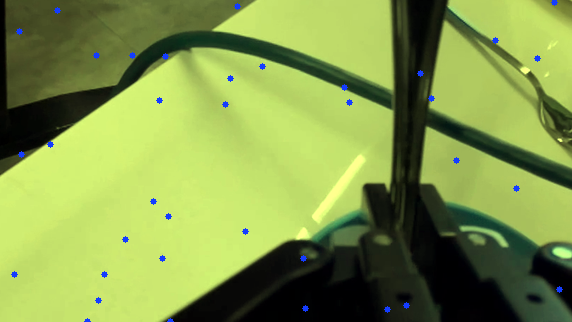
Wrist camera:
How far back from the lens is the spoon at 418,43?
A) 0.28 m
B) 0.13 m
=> B
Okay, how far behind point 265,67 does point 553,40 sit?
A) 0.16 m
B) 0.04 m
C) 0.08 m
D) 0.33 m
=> A
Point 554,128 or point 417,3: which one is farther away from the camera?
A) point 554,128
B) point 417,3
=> A
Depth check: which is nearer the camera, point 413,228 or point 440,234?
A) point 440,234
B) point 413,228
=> A
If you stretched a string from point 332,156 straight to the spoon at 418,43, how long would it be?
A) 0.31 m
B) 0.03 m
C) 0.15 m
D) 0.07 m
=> C
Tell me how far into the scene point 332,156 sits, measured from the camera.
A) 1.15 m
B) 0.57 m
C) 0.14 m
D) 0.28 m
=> D
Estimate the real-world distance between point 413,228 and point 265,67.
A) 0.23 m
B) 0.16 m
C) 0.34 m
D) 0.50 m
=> B
